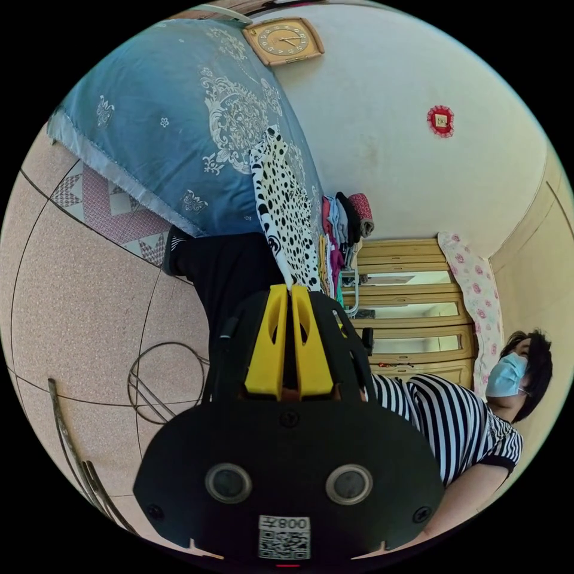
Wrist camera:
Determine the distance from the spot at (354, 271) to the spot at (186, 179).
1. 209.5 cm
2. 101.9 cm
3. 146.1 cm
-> 1
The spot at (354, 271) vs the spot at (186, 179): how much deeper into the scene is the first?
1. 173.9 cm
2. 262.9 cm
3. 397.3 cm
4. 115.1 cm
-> 1
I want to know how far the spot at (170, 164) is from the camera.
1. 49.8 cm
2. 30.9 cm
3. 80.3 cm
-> 2
